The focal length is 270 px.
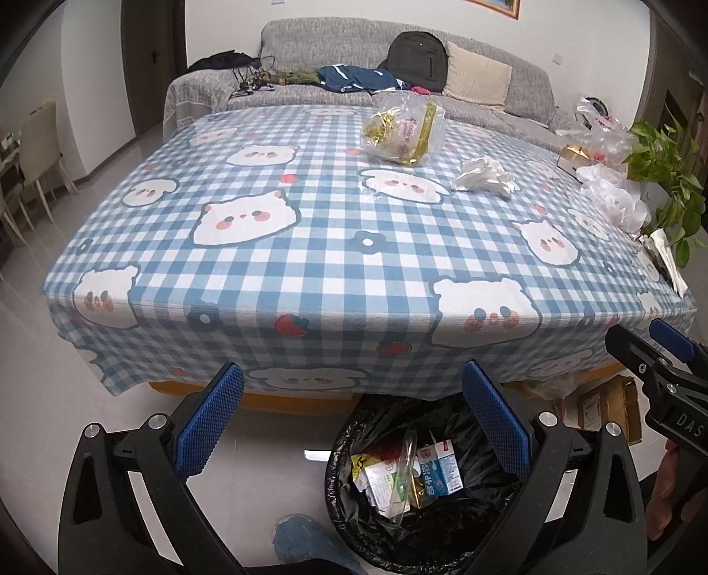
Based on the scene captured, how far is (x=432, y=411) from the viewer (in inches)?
15.36

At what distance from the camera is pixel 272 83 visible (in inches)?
41.47

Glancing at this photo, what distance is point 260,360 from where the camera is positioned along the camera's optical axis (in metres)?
0.226

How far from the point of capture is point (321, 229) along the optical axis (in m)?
0.232

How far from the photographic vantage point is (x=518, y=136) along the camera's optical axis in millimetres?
925

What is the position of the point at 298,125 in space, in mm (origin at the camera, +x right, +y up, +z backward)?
(-98, 306, -432)

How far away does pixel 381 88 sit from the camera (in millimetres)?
1020

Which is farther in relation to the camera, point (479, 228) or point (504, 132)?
point (504, 132)

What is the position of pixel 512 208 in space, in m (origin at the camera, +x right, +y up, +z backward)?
(0.207, 0.105, -0.295)

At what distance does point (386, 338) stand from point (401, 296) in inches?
1.24

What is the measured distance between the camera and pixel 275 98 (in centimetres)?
85.3

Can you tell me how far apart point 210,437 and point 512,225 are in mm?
329

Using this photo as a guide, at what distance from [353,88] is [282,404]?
3.958ft

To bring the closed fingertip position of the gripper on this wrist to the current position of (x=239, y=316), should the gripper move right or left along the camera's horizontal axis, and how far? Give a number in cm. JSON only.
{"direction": "left", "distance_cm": 7.7}

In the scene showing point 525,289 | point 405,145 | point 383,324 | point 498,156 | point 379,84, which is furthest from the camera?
point 379,84

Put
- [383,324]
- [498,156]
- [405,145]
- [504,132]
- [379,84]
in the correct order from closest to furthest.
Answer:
[383,324] → [405,145] → [498,156] → [504,132] → [379,84]

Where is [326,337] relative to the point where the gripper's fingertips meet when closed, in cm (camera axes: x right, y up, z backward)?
(-1.7, 0.2, -6.0)

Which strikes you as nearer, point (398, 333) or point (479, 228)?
point (398, 333)

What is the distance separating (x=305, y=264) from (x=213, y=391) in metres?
0.134

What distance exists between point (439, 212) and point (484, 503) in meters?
0.410

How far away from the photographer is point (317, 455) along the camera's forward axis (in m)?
0.500

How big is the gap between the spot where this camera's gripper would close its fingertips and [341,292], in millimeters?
69

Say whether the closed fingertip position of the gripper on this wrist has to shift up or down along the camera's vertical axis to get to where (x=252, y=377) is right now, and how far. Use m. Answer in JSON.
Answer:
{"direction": "down", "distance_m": 0.057}

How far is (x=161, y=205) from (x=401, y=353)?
0.309 meters

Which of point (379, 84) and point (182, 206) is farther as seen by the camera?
point (379, 84)

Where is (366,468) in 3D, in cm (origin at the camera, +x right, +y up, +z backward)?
(2.8, -33.3, -43.0)

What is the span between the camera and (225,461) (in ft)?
1.526
